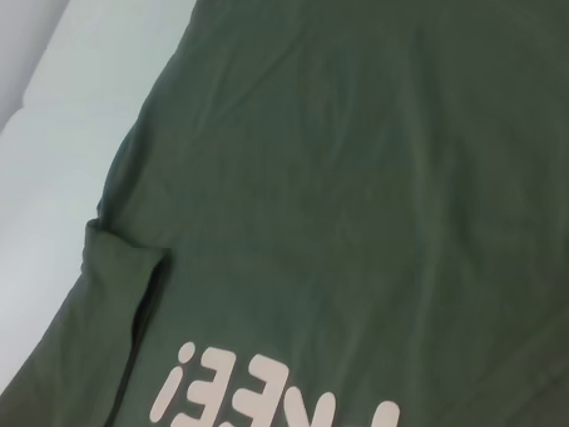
Tell me the distance from the viewpoint to pixel column 158, row 138. In inches, please. A rough figure will do. Just the number.
24

Camera distance of the lettering near column 263, row 405 (inches)? A rough figure will do. Just the number.
16

From where this photo was taken, how far away is pixel column 434, row 117 (inches)? A rough figure will do. Just the number.
16

How far is pixel column 428, row 327 from me, looking through this camera (inches)? A rough figure will do. Just the number.
14

Pixel column 560, row 334 closer than pixel column 139, row 267?
yes

